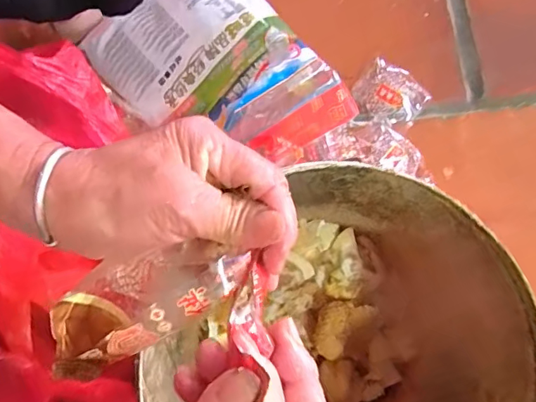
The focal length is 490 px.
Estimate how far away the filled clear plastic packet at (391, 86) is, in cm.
66.3
